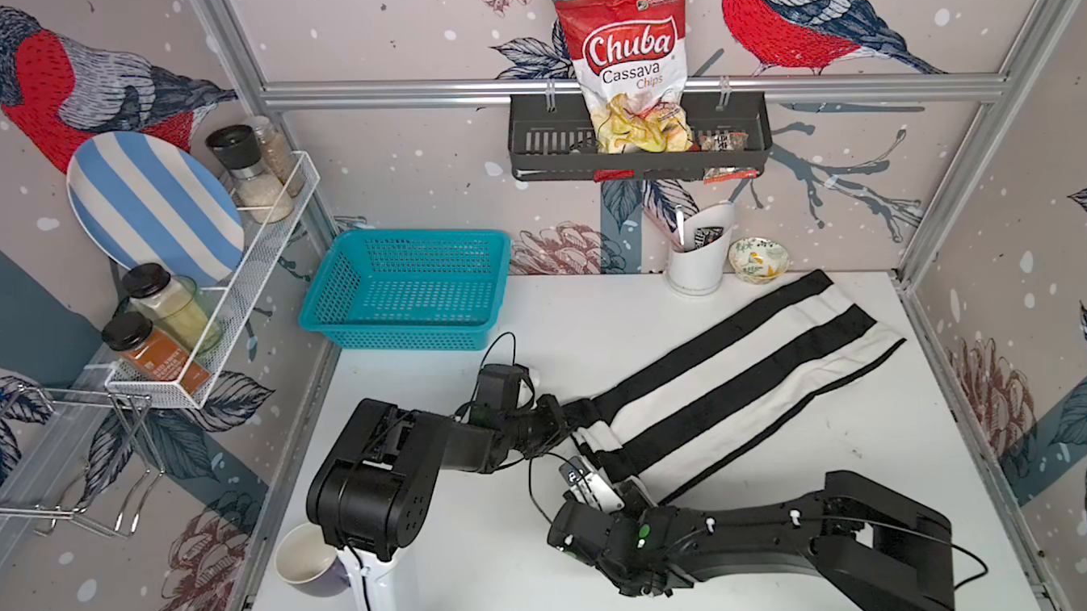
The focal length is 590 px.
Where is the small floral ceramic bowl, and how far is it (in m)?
(753, 258), 1.260 m
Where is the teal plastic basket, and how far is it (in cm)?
(369, 290), 123.0 cm
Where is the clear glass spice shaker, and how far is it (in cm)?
(275, 151), 86.5 cm
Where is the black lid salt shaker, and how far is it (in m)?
(237, 148), 0.794 m
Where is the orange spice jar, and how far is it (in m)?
(131, 334), 0.599 m
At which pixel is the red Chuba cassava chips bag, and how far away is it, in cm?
(628, 44), 80.7 cm
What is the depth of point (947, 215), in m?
1.124
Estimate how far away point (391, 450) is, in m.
0.589
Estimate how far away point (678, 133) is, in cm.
90.0
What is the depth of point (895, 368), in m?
1.066
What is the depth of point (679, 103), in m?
0.893
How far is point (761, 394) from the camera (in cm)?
104.0
